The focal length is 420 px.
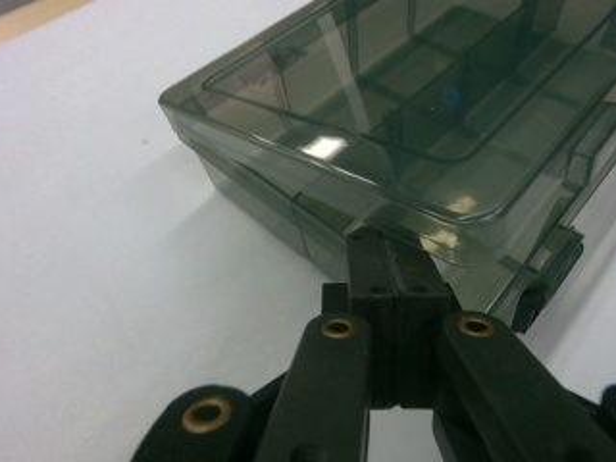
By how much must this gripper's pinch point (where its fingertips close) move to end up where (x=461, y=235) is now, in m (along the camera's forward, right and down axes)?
(-0.033, 0.010, -0.006)

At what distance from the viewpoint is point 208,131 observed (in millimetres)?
140

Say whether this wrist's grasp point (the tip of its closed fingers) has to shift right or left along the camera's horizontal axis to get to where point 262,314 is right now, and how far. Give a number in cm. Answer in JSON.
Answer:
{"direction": "left", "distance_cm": 3.6}

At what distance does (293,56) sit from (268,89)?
0.062ft

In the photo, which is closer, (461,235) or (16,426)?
(461,235)

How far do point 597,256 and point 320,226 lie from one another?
0.111 meters

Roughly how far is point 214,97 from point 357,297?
12.2cm

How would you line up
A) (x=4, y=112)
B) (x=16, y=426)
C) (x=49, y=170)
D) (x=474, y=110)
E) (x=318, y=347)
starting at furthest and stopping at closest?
(x=4, y=112), (x=49, y=170), (x=474, y=110), (x=16, y=426), (x=318, y=347)

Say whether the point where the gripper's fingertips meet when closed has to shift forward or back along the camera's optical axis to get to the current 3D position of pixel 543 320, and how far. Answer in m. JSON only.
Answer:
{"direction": "forward", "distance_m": 0.026}

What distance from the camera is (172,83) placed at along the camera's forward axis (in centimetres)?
24.6

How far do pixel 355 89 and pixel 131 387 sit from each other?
16.8 centimetres

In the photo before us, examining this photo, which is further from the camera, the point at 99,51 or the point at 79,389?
the point at 99,51

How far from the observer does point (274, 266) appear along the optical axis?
0.167 m

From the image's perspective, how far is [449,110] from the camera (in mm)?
178

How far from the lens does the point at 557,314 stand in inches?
5.44

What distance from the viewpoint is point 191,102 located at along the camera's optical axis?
160 mm

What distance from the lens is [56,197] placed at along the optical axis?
0.677 ft

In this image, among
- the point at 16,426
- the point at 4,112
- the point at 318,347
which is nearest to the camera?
the point at 318,347

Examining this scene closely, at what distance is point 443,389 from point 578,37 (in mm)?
227

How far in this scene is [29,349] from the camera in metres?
0.162

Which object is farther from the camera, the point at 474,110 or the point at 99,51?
the point at 99,51

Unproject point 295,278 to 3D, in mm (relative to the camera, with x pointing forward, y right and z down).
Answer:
(163, -4, 18)

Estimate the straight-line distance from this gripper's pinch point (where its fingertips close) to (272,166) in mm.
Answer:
40

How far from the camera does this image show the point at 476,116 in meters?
0.192

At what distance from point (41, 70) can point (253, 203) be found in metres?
0.196

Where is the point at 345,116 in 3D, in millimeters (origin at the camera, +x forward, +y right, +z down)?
(206, 19, -57)

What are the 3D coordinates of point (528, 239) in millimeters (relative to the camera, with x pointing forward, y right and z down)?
(100, 55, 2)
